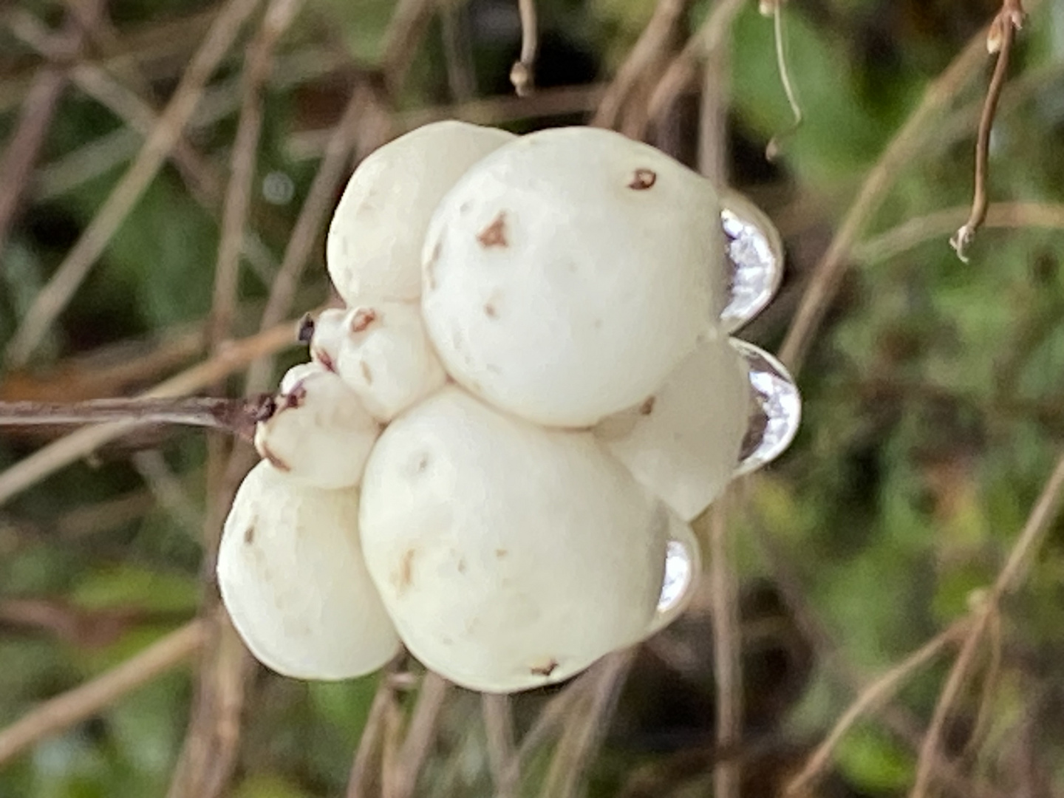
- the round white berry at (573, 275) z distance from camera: 8cm
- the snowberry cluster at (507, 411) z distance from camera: 8cm
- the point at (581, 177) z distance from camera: 8cm
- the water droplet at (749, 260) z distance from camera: 8cm
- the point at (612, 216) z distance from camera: 8cm
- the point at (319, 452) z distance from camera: 8cm
